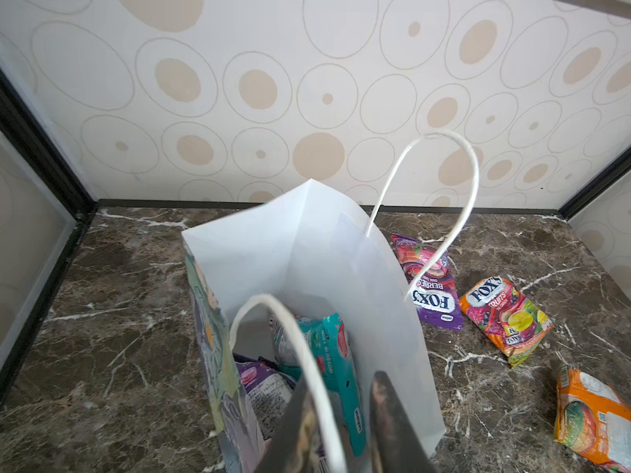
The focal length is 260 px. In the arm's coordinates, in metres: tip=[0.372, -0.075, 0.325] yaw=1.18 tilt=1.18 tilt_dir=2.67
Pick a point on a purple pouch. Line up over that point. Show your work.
Purple pouch: at (434, 293)
Spot straight below the gripper: (295, 448)
Offset right in the picture ≈ 0.221 m
Offset up in the picture ≈ 0.208 m
Picture right, in the arm's axes = (cos(yaw), sin(yaw)) = (cos(1.18), sin(1.18)) = (0.381, 0.925)
Picture up, in the arm's axes = (-sin(yaw), cos(yaw)) = (-0.925, 0.381)
Move = offset right × picture right + offset up × picture up = 0.221 × (0.381, 0.925) + 0.208 × (-0.925, 0.381) = (-0.108, 0.284) m
Target = tip + move = (0.372, -0.075) + (-0.108, 0.284) = (0.264, 0.209) m
Length of the move = √((-0.108)² + 0.284²) = 0.304 m
Already lined up (within 0.02 m)? 0.304 ≥ 0.02, so no
